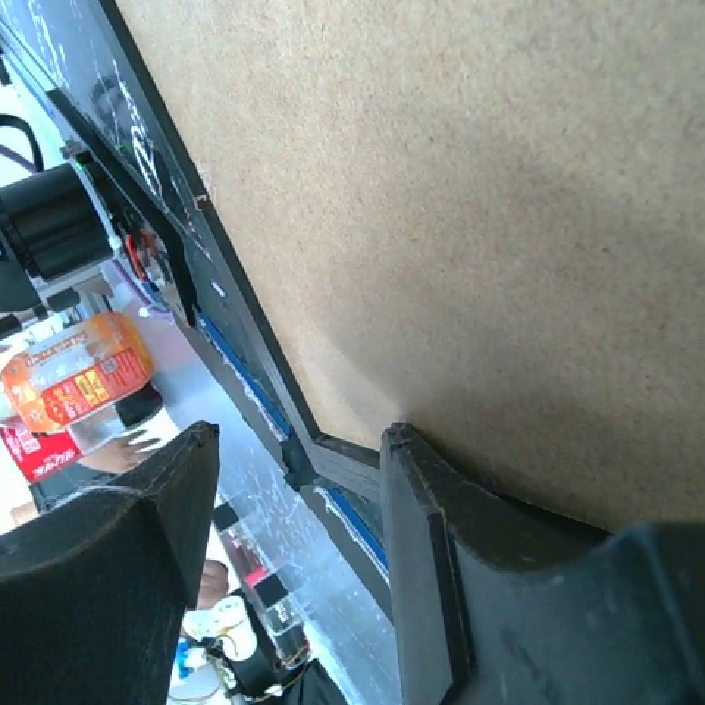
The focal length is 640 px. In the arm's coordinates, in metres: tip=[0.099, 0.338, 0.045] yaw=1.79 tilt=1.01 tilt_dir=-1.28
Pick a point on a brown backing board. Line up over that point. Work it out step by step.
Brown backing board: at (585, 209)
Spot straight below the gripper: (370, 393)
Offset right in the picture ≈ 0.035 m
Offset up in the picture ≈ 0.083 m
Picture right, in the arm's axes = (cos(yaw), sin(yaw)) = (cos(1.79), sin(1.79)) = (-0.217, 0.976)
Picture up, in the arm's axes = (-sin(yaw), cos(yaw)) = (-0.976, -0.217)
Move = offset right * picture right + offset up * picture up = 0.035 * (-0.217, 0.976) + 0.083 * (-0.976, -0.217) = (-0.089, 0.016) m
New position = tip + move = (0.099, 0.338) + (-0.089, 0.016) = (0.010, 0.354) m
Distance to move = sqrt((-0.089)^2 + 0.016^2) = 0.090 m
Lined up already (within 0.02 m)? 0.090 >= 0.02, so no
